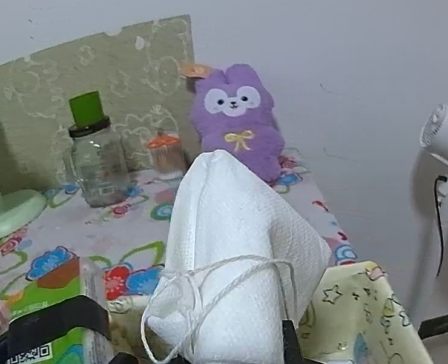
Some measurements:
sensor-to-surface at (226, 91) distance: 60.6 cm
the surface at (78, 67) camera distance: 64.1 cm
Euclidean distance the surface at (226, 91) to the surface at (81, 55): 28.3 cm
